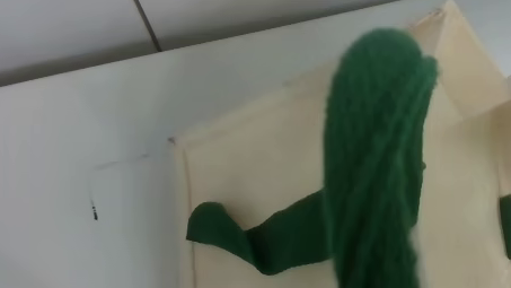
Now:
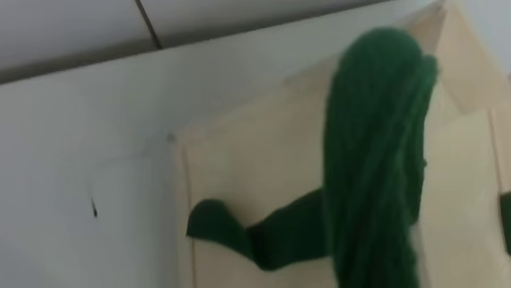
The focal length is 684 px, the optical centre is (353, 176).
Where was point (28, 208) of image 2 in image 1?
[28, 212]
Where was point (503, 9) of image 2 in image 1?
[504, 11]
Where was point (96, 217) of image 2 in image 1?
[96, 221]
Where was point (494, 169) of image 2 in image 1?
[495, 173]
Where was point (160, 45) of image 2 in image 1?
[160, 47]
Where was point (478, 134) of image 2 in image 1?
[479, 137]
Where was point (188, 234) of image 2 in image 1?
[188, 238]
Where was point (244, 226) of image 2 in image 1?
[243, 229]
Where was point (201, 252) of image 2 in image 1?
[201, 256]
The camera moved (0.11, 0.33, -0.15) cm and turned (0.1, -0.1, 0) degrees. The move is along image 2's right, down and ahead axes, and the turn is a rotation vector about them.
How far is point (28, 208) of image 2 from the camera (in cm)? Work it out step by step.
Match in image 1: (28, 212)
Lens distortion: small
With the camera's turn undone = (28, 212) rotated by (-0.1, 0.1, 0) degrees = (29, 213)
Shift in y = 213 − 208 = 5 px, too small to triangulate
Estimated depth ≈ 50.1 cm
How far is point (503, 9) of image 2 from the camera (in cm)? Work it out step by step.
Match in image 1: (504, 11)
Lens distortion: small
With the camera's turn undone = (504, 11) rotated by (-0.1, 0.1, 0) degrees = (505, 12)
Shift in y = 12 − 9 = 3 px, too small to triangulate
Estimated depth ≈ 55.4 cm
